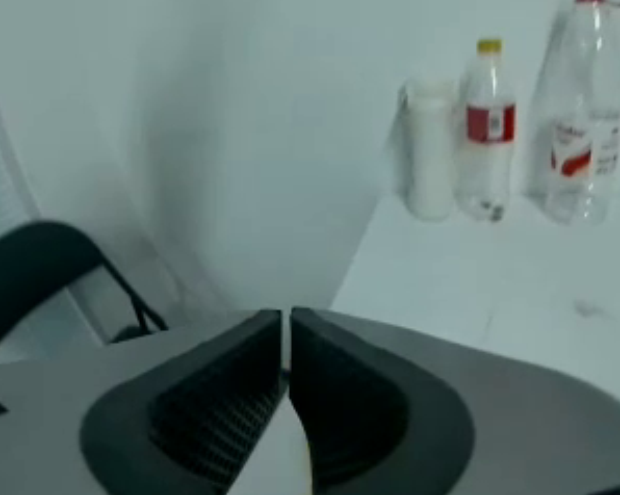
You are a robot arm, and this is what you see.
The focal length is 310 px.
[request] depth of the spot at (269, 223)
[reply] It's 71.6 cm away.
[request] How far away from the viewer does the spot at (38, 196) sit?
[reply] Around 68.4 cm.
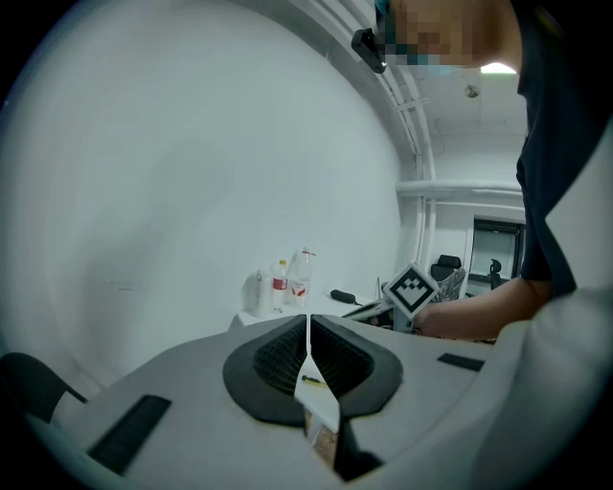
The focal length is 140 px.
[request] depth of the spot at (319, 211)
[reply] It's 83.1 cm away.
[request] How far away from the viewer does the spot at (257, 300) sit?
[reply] Around 55.0 cm.
